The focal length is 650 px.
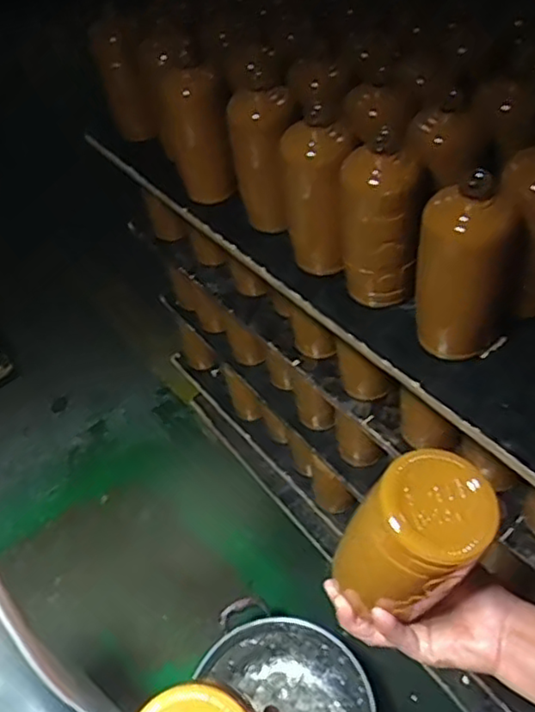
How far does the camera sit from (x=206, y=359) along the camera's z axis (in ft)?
4.998

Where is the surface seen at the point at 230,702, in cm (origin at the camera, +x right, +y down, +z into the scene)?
(-2.0, 19.5, 35.8)

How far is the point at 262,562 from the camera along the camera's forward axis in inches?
58.14

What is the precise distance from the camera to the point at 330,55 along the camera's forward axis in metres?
0.838

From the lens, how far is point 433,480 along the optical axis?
417 mm

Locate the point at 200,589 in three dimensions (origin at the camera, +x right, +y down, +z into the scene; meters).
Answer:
(-0.154, 0.541, 1.485)

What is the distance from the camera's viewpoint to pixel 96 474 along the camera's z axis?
5.724ft

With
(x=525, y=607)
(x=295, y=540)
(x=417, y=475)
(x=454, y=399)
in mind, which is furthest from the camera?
(x=295, y=540)

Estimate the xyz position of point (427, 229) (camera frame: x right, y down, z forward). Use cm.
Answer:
(14.6, -11.5, 58.9)

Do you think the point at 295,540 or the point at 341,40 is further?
the point at 295,540

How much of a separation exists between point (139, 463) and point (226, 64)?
1.146 metres

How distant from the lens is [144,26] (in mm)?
914

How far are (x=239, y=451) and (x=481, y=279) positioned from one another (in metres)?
1.069

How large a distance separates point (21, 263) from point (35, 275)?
45 millimetres

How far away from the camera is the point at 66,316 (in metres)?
1.709

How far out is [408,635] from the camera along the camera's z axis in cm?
47.7

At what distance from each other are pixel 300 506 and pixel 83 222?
824mm

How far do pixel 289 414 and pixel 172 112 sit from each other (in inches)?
21.74

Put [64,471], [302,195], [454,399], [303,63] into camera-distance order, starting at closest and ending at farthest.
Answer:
[454,399] → [302,195] → [303,63] → [64,471]

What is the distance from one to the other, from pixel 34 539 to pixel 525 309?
1235mm

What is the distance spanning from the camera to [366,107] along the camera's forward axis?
712 millimetres

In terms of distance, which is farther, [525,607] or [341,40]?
[341,40]

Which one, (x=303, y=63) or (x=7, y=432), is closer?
(x=303, y=63)
